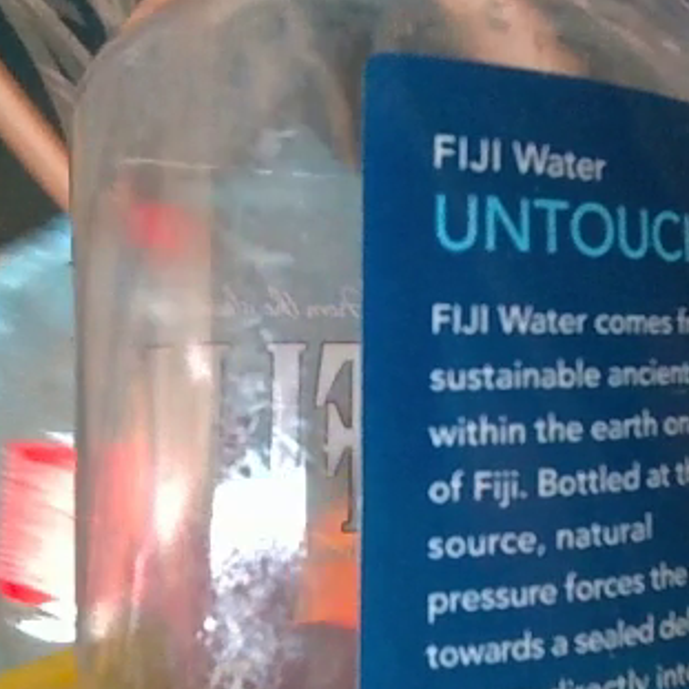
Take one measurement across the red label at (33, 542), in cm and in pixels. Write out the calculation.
True size ~ 4.8 cm
Opposite edges: (33, 441), (33, 603)
Size in pixels = 603 - 441 = 162 px
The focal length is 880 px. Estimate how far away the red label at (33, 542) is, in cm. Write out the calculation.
Distance = focal length * true size / size in pixels = 880 * 4.8 / 162 = 26.1 cm
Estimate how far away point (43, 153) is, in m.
0.594
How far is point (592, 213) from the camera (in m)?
0.052
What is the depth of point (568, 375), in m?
0.051
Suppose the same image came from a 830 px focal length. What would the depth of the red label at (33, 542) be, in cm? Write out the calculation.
Distance = focal length * true size / size in pixels = 830 * 4.8 / 162 = 24.6 cm
